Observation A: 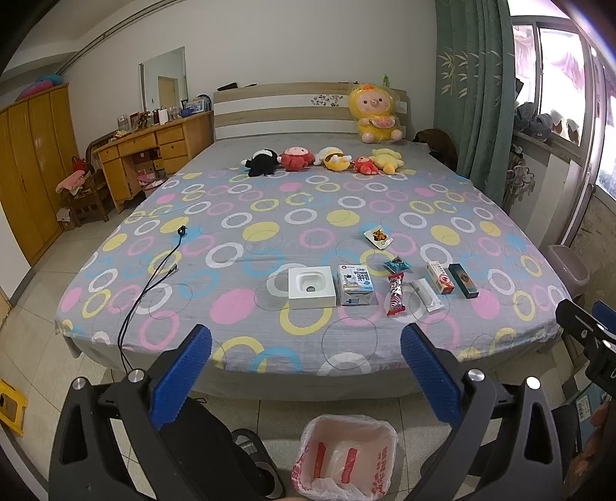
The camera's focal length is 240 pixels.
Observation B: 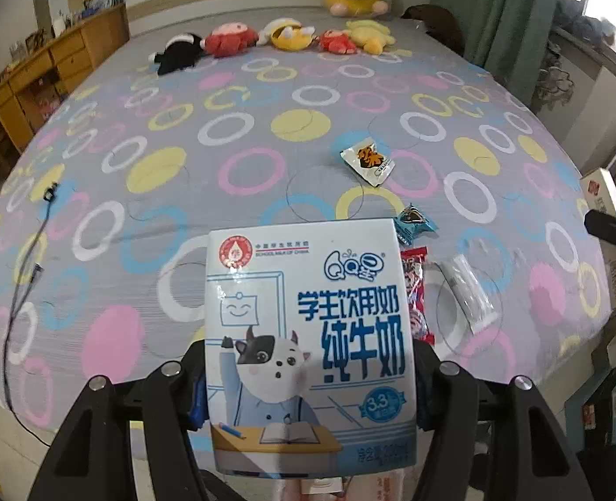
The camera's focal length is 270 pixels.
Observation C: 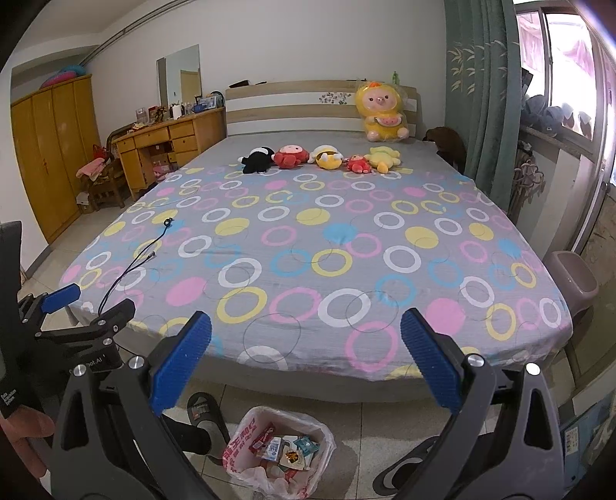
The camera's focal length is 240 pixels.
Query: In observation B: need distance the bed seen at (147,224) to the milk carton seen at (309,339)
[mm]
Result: 345
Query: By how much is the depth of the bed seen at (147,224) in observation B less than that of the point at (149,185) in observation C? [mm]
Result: 1738
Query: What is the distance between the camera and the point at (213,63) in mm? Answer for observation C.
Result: 1700
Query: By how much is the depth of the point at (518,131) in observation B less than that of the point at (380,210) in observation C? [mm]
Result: 279
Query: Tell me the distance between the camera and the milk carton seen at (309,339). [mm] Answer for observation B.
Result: 74
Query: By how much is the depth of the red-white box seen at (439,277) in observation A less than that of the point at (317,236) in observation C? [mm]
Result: 180
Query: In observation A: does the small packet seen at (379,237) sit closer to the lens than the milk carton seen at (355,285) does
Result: No.
